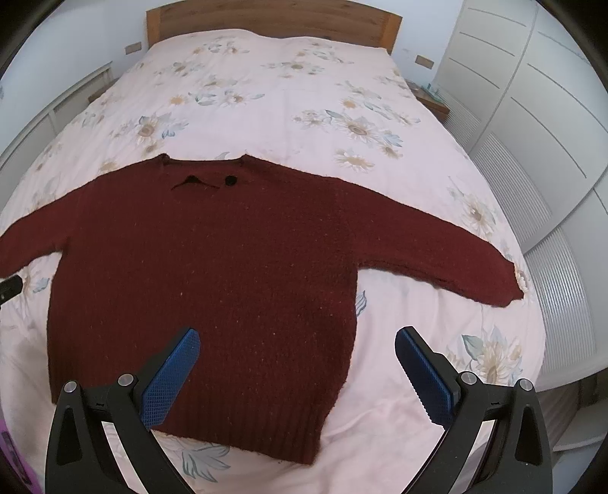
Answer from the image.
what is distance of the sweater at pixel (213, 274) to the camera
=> 29.4cm
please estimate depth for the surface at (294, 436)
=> 21.1cm
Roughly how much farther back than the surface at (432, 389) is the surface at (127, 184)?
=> 27.6cm
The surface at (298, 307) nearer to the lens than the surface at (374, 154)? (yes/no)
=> yes
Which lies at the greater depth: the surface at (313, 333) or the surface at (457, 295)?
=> the surface at (457, 295)
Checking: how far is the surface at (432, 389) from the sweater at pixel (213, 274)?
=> 28.0cm
